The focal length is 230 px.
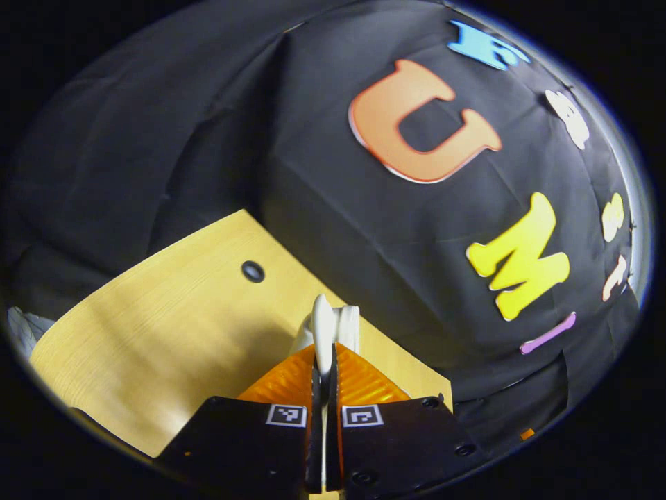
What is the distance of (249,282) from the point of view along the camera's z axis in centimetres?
38.3

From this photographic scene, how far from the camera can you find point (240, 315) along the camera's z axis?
1.059 feet

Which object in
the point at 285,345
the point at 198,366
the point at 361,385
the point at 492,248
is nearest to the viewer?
the point at 361,385

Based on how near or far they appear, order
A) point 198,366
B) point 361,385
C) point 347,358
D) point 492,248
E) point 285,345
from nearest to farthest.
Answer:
point 361,385
point 347,358
point 198,366
point 285,345
point 492,248

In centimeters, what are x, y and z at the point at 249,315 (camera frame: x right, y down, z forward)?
(-14.1, 12.5, 33.6)

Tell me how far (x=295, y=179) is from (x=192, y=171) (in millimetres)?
280

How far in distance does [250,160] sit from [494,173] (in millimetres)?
533

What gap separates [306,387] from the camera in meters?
0.080

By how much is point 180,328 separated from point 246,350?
0.109m

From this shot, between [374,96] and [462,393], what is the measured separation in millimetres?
1261

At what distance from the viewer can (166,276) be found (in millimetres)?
258

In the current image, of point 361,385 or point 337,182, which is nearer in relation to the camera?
point 361,385

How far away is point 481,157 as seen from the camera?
341mm

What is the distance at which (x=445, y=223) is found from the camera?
0.418 meters

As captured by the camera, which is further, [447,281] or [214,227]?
[447,281]

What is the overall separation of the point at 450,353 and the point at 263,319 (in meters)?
0.629

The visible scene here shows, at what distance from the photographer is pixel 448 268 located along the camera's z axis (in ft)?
1.505

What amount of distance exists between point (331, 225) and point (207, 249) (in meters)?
0.260

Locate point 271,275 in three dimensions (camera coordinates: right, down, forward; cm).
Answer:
(-12.7, 5.9, 44.0)

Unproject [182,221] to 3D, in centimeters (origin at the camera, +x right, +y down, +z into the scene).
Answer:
(-42.7, -9.2, 51.6)

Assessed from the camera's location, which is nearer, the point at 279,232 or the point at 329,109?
the point at 329,109

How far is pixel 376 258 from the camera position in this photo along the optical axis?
483 mm

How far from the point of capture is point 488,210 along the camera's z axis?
1.261 ft
